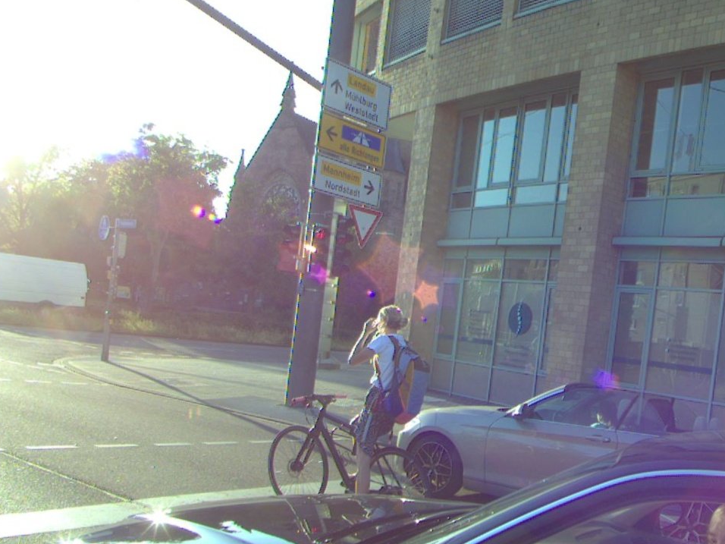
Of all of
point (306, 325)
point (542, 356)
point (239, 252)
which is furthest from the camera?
point (306, 325)

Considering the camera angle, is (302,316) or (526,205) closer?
(526,205)

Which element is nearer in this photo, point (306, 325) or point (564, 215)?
point (564, 215)

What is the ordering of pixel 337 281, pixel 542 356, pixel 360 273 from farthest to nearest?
pixel 360 273 > pixel 337 281 > pixel 542 356

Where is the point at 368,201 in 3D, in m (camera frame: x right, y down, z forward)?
(0.16, -1.26, 14.29)

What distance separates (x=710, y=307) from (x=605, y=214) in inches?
105

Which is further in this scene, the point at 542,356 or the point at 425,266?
the point at 425,266

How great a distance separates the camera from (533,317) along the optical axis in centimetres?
1591

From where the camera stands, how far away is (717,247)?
40.8 ft

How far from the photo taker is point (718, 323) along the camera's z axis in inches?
487

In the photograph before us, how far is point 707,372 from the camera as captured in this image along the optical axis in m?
12.5

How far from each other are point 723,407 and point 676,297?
2.19 metres

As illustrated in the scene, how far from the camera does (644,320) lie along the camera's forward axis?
13.7 meters

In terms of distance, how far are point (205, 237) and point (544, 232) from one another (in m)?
52.3

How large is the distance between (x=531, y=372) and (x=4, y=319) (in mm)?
20801

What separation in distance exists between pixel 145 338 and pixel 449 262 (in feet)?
55.5

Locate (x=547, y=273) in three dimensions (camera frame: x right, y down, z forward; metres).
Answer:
(4.82, 0.00, 19.16)

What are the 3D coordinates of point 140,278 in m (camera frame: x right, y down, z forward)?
(-18.49, 0.71, 67.81)

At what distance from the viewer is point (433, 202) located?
1872 centimetres

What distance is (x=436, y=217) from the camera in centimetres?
1876

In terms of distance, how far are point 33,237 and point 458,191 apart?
226ft

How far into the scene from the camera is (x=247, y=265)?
57.0 metres

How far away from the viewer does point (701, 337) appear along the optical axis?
500 inches
